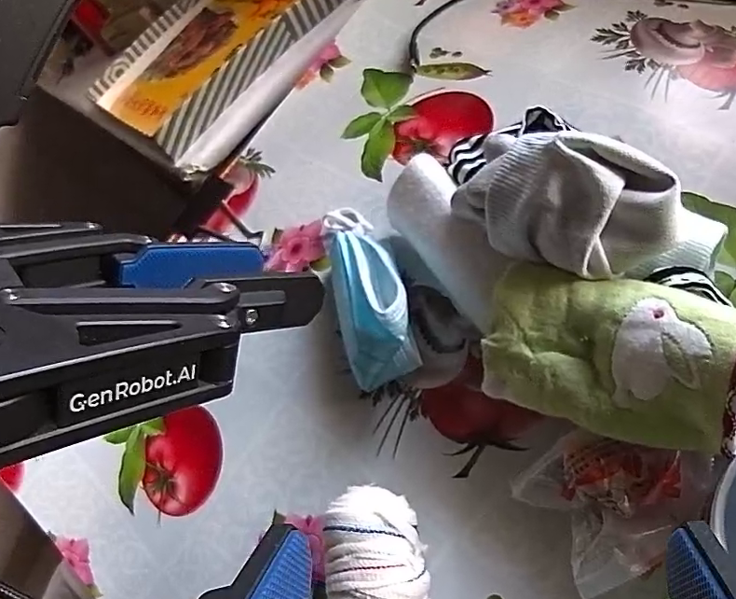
Query: Order the surface at (113, 510) and the surface at (720, 586) by distance to the camera: which is closest? Answer in a sentence.
Result: The surface at (720, 586) is closest.
Query: what is distance of the surface at (59, 119) to the camera
Answer in a sentence.
Result: The depth is 35.7 in.
Query: What is the depth value of the surface at (335, 183)? Answer in a sentence.
Result: The surface at (335, 183) sits about 14.4 in away.
